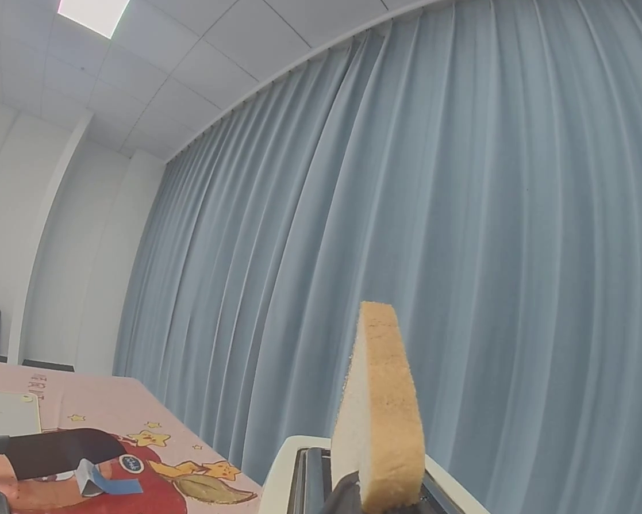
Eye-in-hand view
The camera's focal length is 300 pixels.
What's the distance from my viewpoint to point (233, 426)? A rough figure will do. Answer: 1.15m
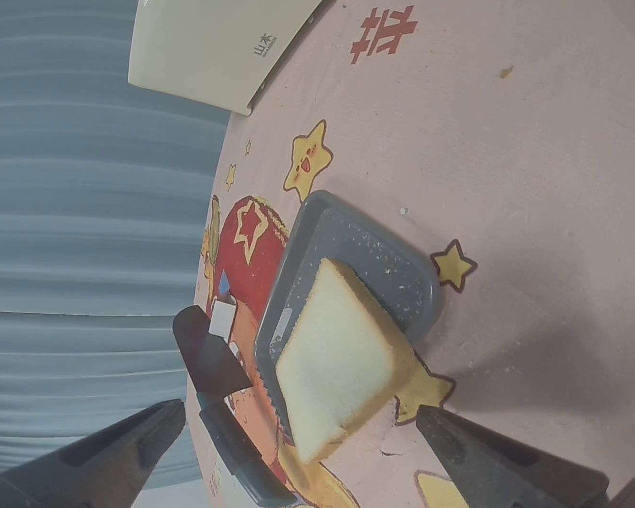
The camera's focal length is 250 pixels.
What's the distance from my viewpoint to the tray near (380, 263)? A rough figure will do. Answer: 0.11m
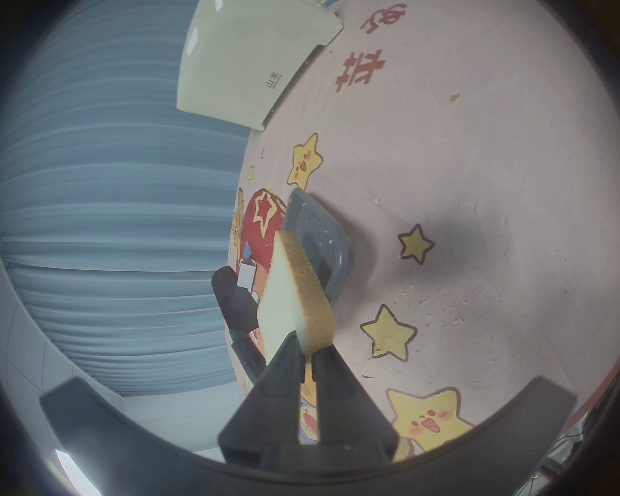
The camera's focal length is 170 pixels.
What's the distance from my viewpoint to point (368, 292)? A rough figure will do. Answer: 0.10m
